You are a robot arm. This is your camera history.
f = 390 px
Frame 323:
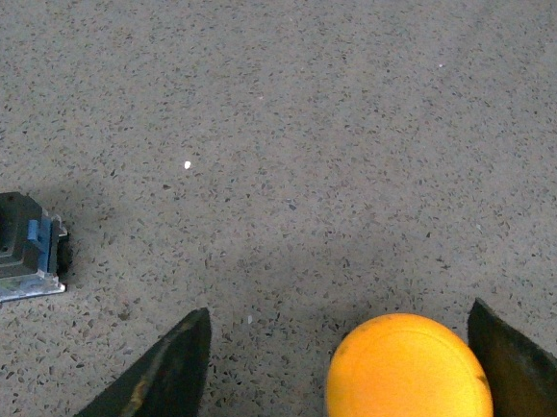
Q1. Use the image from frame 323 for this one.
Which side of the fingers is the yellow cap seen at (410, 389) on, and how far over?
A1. Right by 0.015 m.

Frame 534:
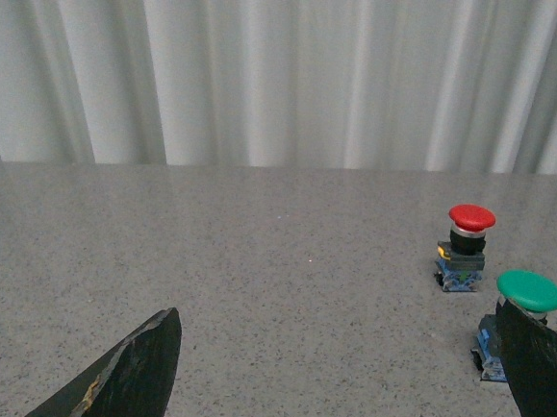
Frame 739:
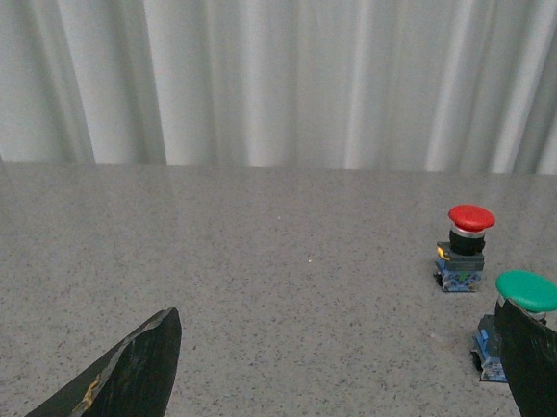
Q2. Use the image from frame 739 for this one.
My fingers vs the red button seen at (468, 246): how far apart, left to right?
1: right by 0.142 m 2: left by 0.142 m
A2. 1

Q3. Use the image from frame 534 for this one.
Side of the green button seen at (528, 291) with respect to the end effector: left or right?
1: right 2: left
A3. 1

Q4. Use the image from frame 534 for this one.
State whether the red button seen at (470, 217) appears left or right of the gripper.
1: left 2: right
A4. 2

